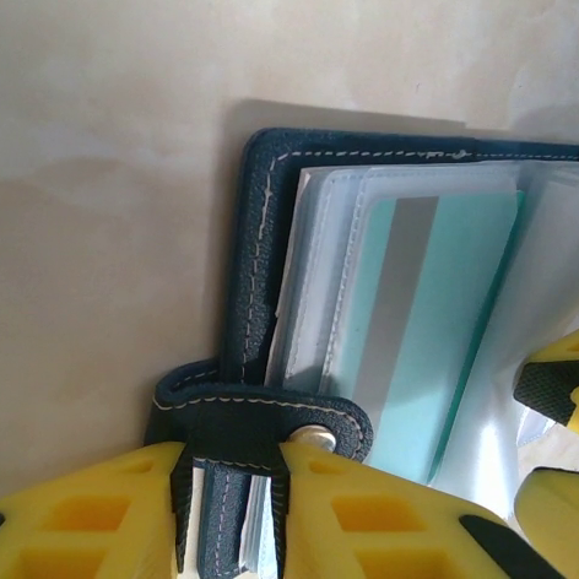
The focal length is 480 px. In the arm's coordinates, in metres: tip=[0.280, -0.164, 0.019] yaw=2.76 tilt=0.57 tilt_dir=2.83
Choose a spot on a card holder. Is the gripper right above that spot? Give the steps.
Card holder: at (253, 260)
Going straight down, the gripper lands at: (230, 464)
Error right in the picture ≈ 0.004 m
Error up in the picture ≈ 0.040 m
Picture right, in the arm's axes = (cos(yaw), sin(yaw)) = (cos(2.76), sin(2.76)) = (-0.928, 0.372)
Picture up, in the arm's axes = (-sin(yaw), cos(yaw)) = (-0.372, -0.928)
Move = error right × picture right + error up × picture up = 0.004 × (-0.928, 0.372) + 0.040 × (-0.372, -0.928) = (-0.019, -0.036) m
Target = tip + move = (0.280, -0.164) + (-0.019, -0.036) = (0.261, -0.200) m
Length of the move = √((-0.019)² + (-0.036)²) = 0.041 m
Lined up (within 0.02 m)? 0.041 ≥ 0.02, so no
